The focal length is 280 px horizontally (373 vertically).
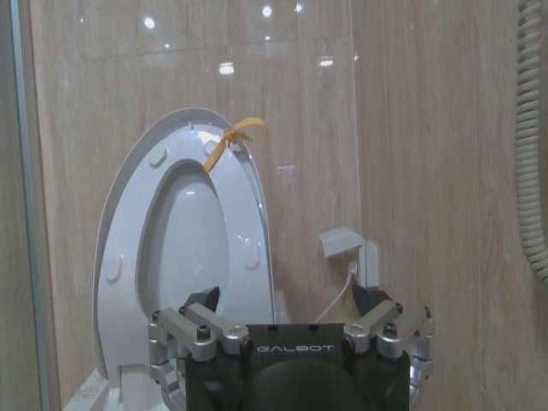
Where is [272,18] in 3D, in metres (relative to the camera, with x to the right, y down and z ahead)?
(-0.012, -0.482, 0.940)

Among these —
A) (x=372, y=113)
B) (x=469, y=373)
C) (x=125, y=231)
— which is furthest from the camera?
(x=372, y=113)

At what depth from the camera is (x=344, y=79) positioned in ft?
3.146

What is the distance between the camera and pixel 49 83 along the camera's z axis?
0.940m

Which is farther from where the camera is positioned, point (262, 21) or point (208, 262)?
point (262, 21)

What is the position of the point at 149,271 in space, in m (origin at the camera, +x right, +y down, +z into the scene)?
(-0.290, 0.109, 0.633)

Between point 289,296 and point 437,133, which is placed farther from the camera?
point 289,296

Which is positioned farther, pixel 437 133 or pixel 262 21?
pixel 262 21

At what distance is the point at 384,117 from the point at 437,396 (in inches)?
19.47

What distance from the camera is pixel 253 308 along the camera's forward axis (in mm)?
579

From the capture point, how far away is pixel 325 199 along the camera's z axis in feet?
3.210

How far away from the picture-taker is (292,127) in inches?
37.99

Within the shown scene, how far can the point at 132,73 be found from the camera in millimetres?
938

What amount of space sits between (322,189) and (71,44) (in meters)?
0.931

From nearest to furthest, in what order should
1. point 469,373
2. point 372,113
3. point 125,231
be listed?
1. point 469,373
2. point 125,231
3. point 372,113

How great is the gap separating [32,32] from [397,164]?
120.4 cm

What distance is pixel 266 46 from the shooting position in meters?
0.944

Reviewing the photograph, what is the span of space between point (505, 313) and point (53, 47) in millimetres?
1309

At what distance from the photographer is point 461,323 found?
0.457 metres

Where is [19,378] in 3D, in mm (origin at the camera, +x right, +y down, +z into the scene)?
(-836, 418, 898)

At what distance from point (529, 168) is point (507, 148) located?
69mm

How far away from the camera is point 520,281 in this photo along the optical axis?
1.123 ft

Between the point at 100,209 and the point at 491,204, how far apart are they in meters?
1.071
